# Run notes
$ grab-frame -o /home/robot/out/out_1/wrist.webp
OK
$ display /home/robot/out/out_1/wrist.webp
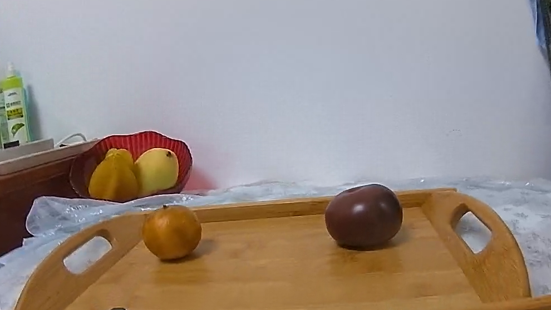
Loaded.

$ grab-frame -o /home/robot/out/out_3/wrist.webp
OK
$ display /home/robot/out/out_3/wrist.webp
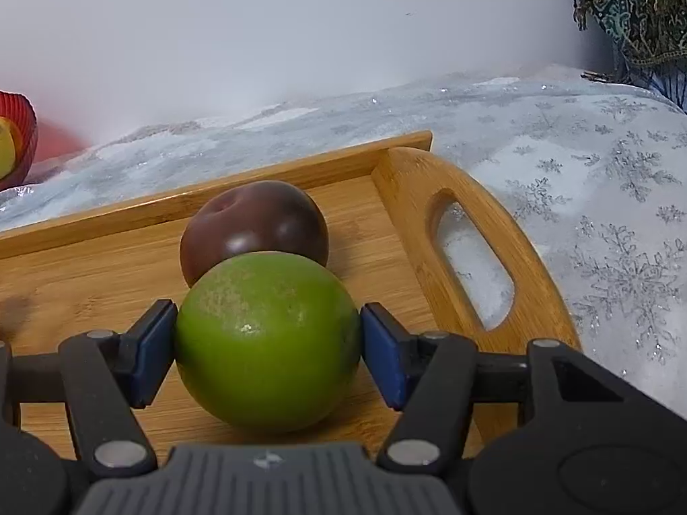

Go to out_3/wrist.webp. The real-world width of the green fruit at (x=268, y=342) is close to 1.9 inches.
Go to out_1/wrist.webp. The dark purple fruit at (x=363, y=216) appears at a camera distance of 12.7 inches.
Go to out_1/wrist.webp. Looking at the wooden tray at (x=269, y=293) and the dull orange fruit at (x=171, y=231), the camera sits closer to the wooden tray.
